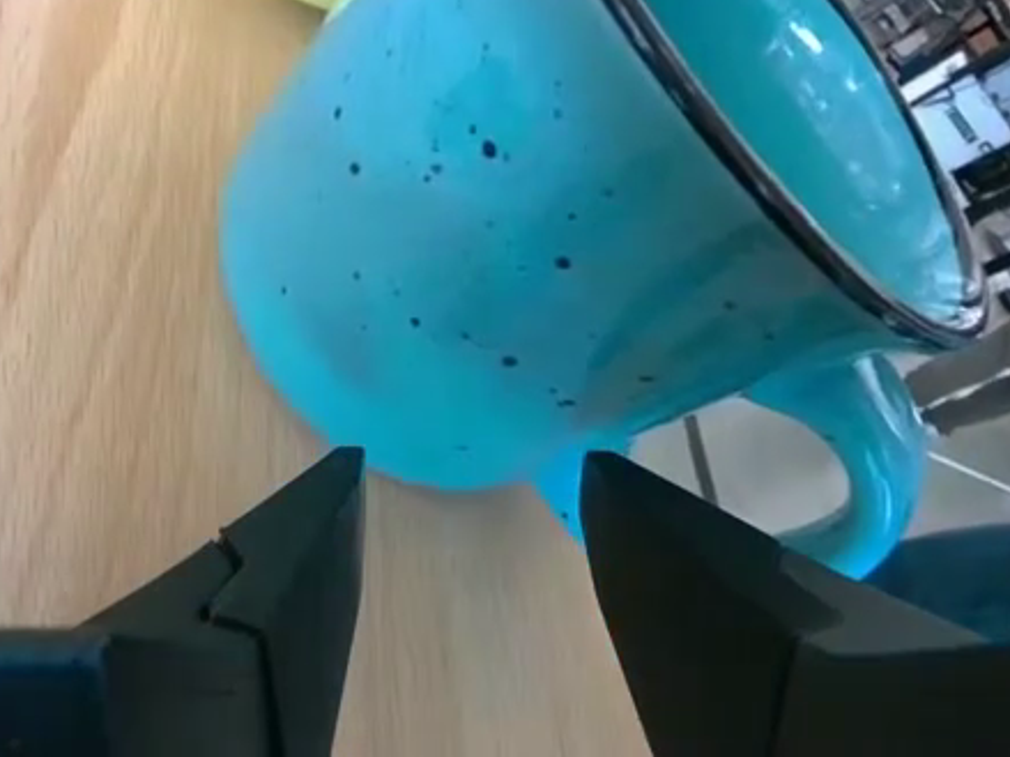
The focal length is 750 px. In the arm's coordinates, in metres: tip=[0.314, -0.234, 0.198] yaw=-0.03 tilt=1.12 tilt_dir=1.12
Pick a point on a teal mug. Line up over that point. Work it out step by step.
Teal mug: pixel (590, 203)
Where the gripper would land: (313, 557)
Error right in the picture ≈ -0.013 m, ignoring height (the point only appears right of the landing spot because of the viewpoint)
Error up in the picture ≈ 0.022 m
Picture right, in the arm's axes = (cos(yaw), sin(yaw)) = (cos(-0.03), sin(-0.03)) = (1.000, -0.030)
Picture up, in the arm's axes = (-sin(yaw), cos(yaw)) = (0.030, 1.000)
Move = error right × picture right + error up × picture up = -0.013 × (1.000, -0.030) + 0.022 × (0.030, 1.000) = (-0.012, 0.022) m
Goal = tip + move = (0.314, -0.234) + (-0.012, 0.022) = (0.302, -0.212) m
Distance to move = √((-0.012)² + 0.022²) = 0.025 m
Lined up before moving (within 0.02 m)? 0.025 ≥ 0.02, so no
